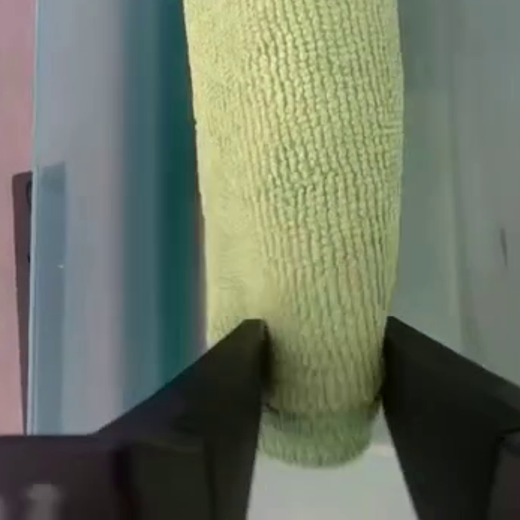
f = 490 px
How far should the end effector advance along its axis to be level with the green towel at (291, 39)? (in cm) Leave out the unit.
0.5
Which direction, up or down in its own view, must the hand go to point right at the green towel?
up
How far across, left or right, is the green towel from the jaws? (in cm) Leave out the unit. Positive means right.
-0.6
